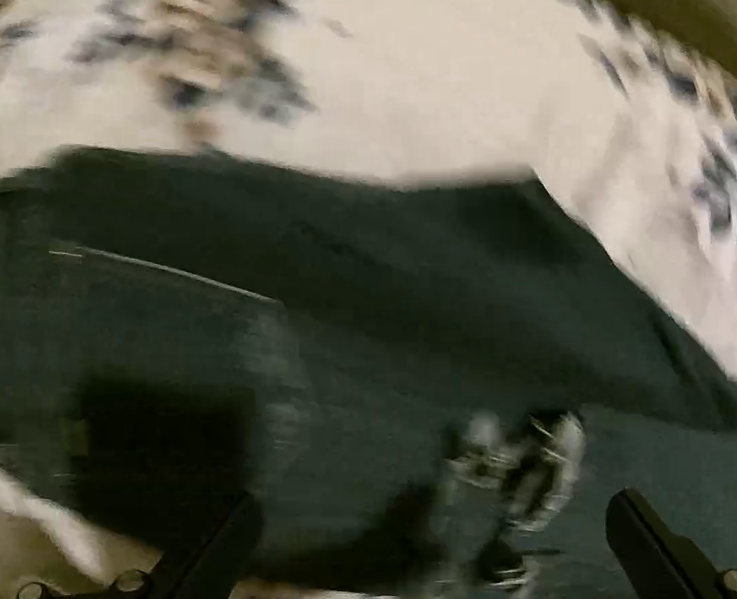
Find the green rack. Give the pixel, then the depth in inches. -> Green rack not found.
distance from camera to the white cloth near (429, 78)? -> Approximately 7 inches.
Guess how far the dark pants near (362, 328) is from the lens. -> Approximately 6 inches.
For this image, determine the depth of the spot at (340, 255). -> Approximately 6 inches.
